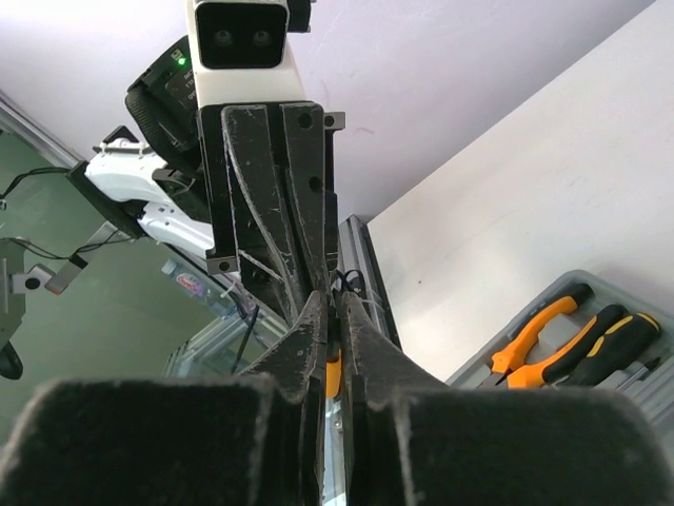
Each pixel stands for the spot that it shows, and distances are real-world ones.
The spot at [503, 179] lies at a distance from the spot at [411, 99] of about 0.239 metres.
The spot at [600, 193] lies at a distance from the spot at [295, 42] of about 0.491 metres.
The spot at [499, 85] lies at a distance from the spot at [202, 205] of about 0.586 metres.
Checking the spot at [600, 193] against the spot at [499, 85], the one with less depth is the spot at [600, 193].
The z-distance from the camera to the spot at [295, 42] is 0.650 metres.
Relative to the camera, the spot at [202, 205] sits at a depth of 0.337 metres.
